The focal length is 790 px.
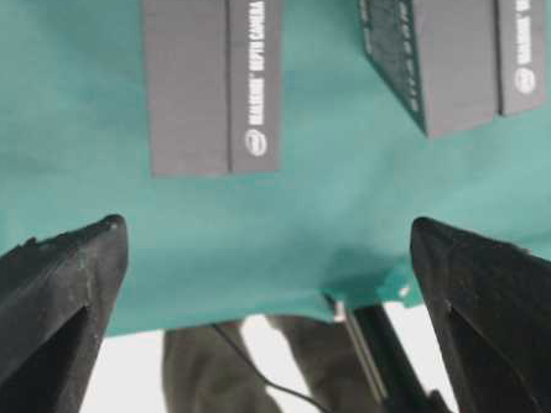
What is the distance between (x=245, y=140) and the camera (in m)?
0.313

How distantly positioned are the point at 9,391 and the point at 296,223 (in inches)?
12.67

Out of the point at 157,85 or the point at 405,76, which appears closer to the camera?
the point at 157,85

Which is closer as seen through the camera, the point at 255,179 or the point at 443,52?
the point at 443,52

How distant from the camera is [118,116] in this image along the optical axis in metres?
0.398

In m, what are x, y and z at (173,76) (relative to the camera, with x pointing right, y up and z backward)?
(-0.038, 0.049, -0.295)

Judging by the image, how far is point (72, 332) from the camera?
141mm

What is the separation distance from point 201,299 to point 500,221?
19.1 centimetres

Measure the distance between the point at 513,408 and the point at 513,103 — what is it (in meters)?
0.241

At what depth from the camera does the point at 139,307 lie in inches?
17.67

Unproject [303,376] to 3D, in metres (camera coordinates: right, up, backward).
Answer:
(0.040, -0.237, -1.098)

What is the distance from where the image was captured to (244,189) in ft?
1.422

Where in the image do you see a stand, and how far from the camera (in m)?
[399, 396], 0.398 m

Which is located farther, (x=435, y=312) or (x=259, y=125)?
(x=259, y=125)

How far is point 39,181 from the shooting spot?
40.7 centimetres

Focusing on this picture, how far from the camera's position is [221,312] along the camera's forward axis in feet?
1.493

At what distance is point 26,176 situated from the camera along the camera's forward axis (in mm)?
404

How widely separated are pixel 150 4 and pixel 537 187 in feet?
0.961
